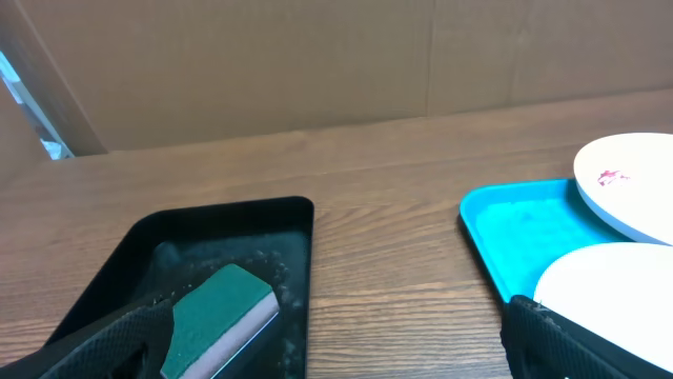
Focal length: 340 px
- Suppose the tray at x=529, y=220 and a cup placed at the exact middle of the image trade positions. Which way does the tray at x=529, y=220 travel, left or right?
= left
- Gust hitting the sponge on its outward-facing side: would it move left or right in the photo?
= right
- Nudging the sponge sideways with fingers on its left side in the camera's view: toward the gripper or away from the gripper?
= toward the gripper
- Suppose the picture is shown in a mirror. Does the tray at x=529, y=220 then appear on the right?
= no
